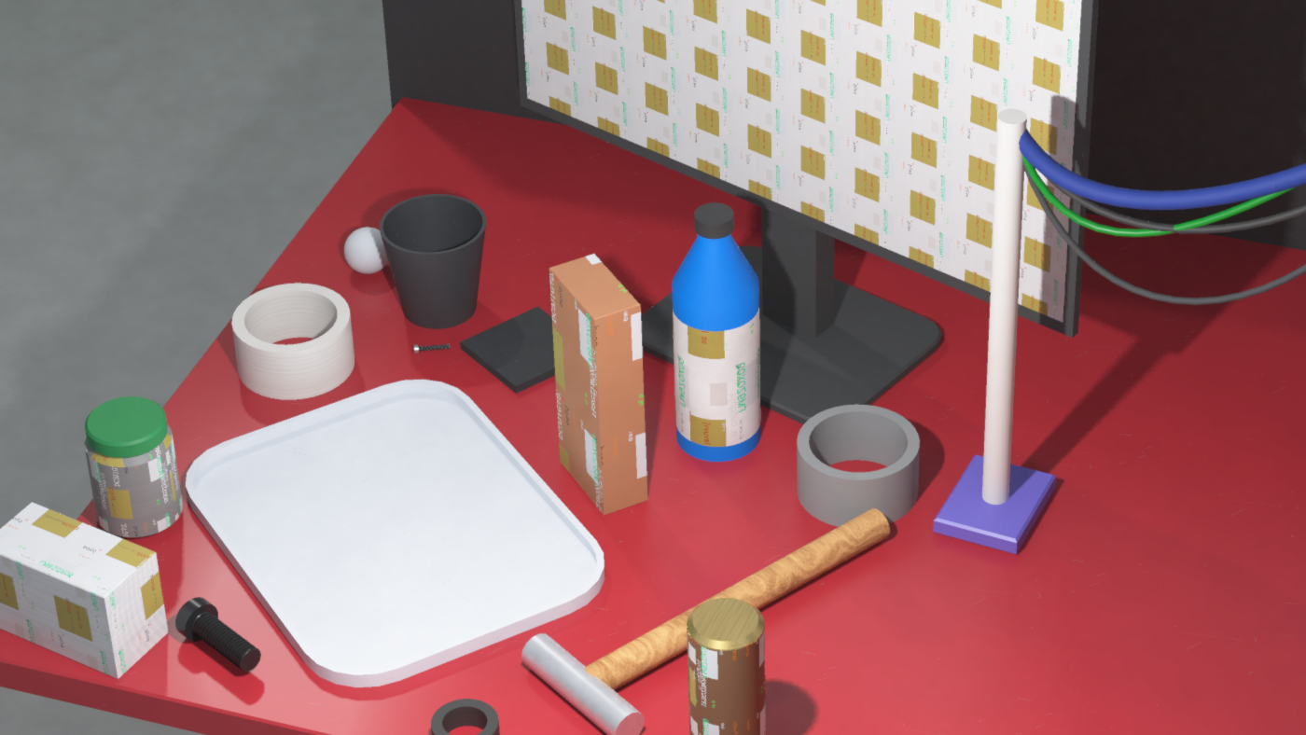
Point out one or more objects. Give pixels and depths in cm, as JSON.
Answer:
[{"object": "monitor", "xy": [836, 152], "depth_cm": 254.8}, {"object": "bolt", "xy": [215, 633], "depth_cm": 239.4}]

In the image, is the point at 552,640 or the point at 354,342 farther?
the point at 354,342

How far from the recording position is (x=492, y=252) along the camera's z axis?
2.817 meters

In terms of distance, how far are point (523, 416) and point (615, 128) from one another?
0.850 ft

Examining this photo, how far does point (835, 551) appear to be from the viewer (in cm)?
245.2

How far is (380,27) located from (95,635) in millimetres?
2273

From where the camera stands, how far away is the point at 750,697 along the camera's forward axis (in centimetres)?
223.6

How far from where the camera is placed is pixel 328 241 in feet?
9.309

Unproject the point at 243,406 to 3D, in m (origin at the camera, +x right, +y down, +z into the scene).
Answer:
(-0.333, 0.031, 2.651)

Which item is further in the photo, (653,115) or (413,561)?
(653,115)

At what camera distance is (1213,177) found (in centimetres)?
277.4

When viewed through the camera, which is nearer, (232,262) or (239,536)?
(239,536)

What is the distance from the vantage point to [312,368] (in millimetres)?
2643

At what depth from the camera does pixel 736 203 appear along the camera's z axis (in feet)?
9.403

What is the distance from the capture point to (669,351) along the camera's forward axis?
2.678 meters

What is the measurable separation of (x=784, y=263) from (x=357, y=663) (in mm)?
520

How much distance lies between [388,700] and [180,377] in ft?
5.262

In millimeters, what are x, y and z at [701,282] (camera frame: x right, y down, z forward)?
(37, -65, 2485)
